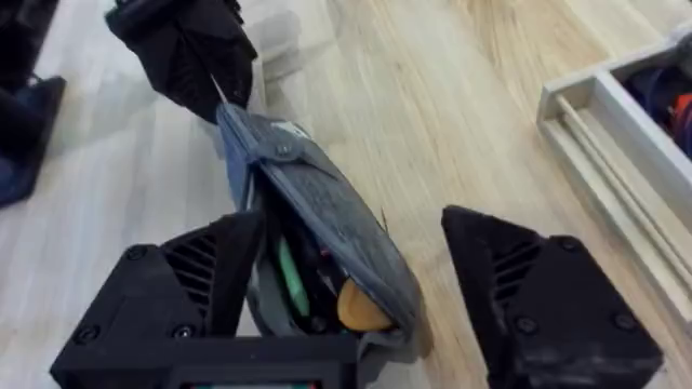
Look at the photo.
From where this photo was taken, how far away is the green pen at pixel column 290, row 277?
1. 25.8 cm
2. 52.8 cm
1

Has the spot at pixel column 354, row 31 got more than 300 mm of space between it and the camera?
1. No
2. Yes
2

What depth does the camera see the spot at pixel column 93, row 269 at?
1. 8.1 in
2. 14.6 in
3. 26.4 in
2

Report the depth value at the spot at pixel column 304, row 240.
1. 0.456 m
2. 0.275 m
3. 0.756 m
2

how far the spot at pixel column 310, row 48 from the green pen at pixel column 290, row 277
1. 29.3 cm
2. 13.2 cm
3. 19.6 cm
1

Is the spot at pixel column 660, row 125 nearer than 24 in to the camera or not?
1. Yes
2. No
1

